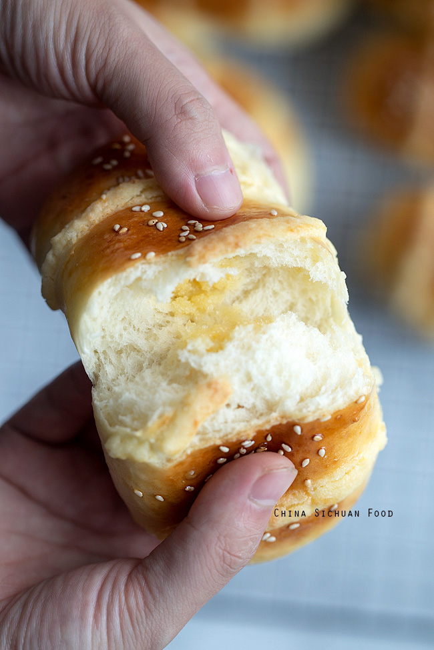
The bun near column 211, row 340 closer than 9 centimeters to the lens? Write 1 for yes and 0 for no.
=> 0
